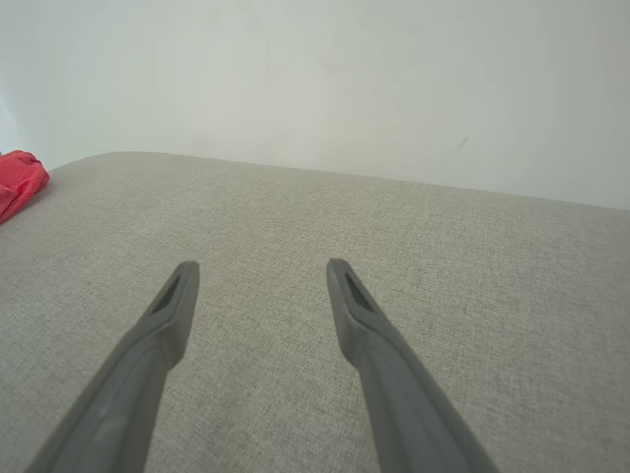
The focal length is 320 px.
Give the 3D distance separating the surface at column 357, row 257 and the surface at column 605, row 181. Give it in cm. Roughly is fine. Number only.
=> 36
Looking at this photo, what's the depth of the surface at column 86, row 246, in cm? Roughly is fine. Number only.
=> 23
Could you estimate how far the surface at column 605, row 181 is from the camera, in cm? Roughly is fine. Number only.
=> 39
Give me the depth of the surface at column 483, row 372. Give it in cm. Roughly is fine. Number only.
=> 14
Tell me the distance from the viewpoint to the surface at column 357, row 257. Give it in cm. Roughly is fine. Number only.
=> 21
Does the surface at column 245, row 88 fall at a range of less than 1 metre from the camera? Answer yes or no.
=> yes
